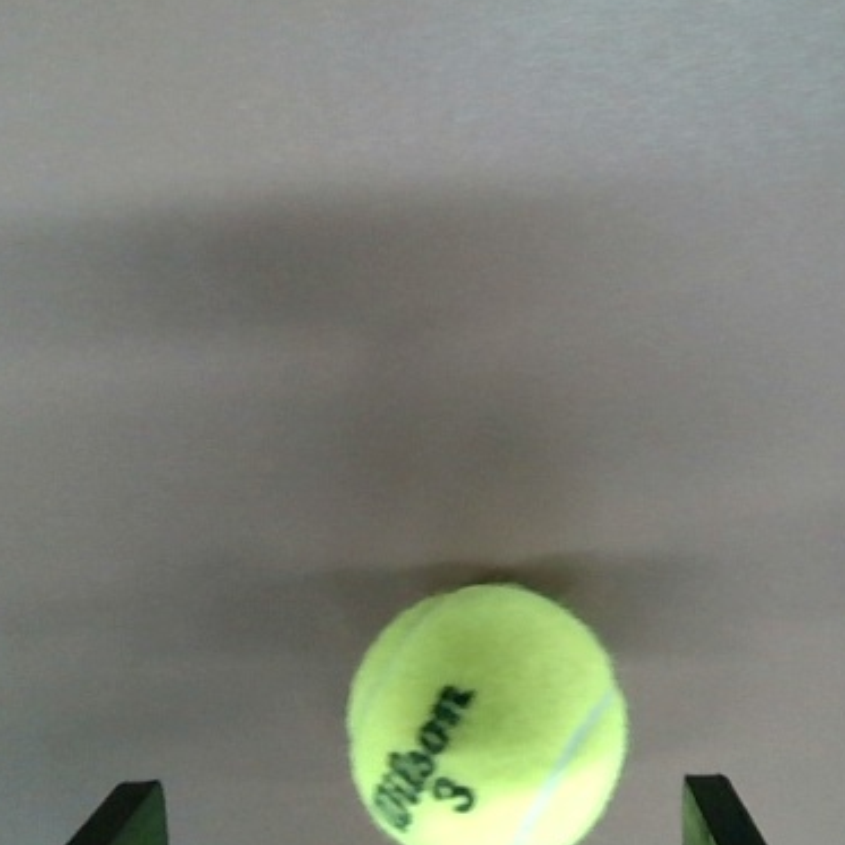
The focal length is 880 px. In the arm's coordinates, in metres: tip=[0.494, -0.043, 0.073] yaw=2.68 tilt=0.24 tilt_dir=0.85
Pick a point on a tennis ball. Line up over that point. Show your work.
Tennis ball: pixel (485, 707)
Going straight down, the gripper lands at: (439, 710)
Gap right in the image ~ 0.011 m
Gap up in the image ~ 0.001 m
Image right, in the arm's axes = (cos(yaw), sin(yaw)) = (cos(2.68), sin(2.68)) = (-0.895, 0.445)
Image up, in the arm's axes = (-sin(yaw), cos(yaw)) = (-0.445, -0.895)
Move = gap right * image right + gap up * image up = 0.011 * (-0.895, 0.445) + 0.001 * (-0.445, -0.895) = (-0.010, 0.004) m
Goal = tip + move = (0.494, -0.043) + (-0.010, 0.004) = (0.484, -0.039) m
Distance to move = sqrt((-0.010)**2 + 0.004**2) = 0.011 m
Lined up to begin with (within 0.02 m)? 0.011 < 0.02, so yes
